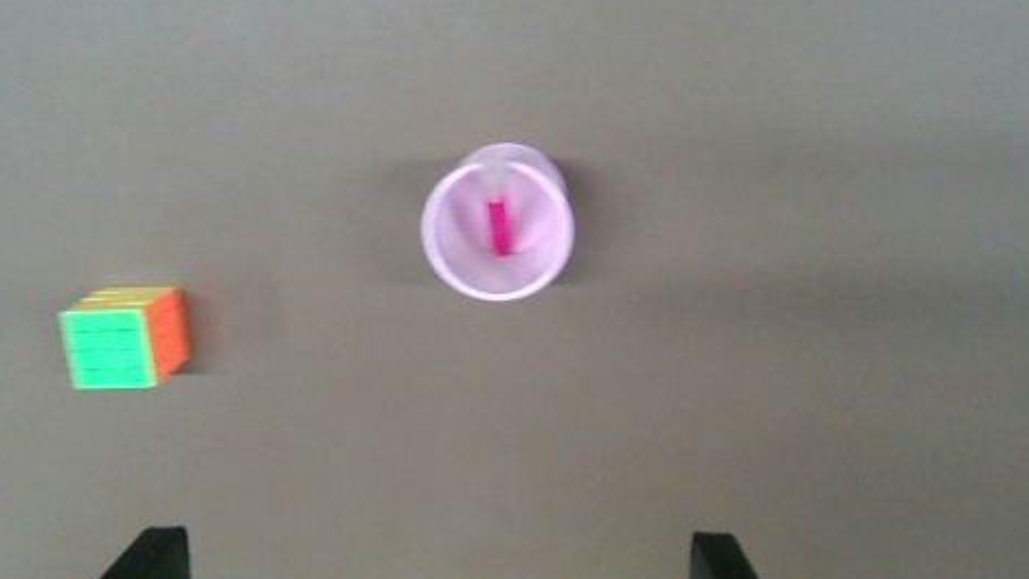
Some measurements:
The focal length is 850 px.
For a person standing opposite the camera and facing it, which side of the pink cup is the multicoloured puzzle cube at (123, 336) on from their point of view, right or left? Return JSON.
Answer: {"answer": "right"}
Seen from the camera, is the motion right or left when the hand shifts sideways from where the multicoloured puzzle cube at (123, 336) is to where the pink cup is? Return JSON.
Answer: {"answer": "right"}
